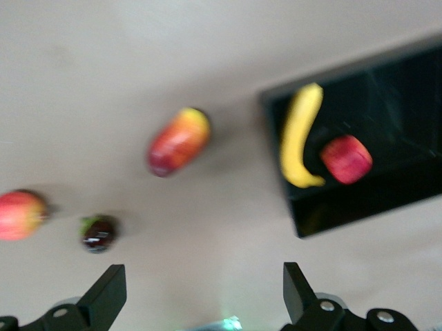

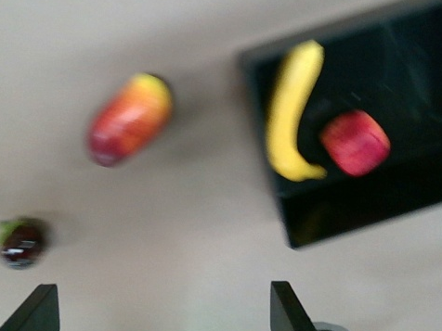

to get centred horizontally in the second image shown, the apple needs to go left.
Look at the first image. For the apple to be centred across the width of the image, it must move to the left.
